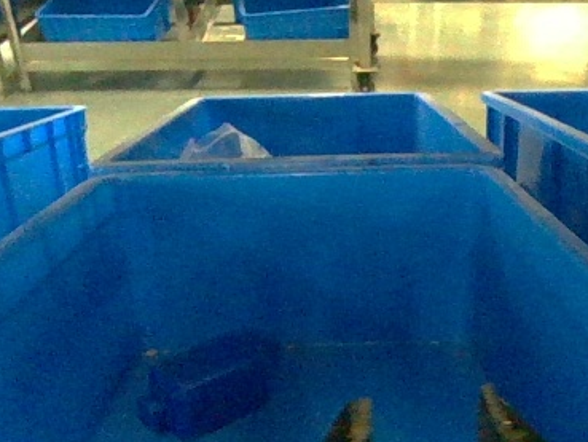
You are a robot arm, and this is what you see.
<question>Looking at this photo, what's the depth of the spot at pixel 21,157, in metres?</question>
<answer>0.795 m</answer>
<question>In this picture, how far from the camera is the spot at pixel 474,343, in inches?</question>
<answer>20.1 in</answer>
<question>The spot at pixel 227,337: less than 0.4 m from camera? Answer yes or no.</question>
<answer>no</answer>
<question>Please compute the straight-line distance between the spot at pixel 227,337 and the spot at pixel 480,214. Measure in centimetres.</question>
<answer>21.4 cm</answer>
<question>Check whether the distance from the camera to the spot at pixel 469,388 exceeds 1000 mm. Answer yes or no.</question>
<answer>no</answer>
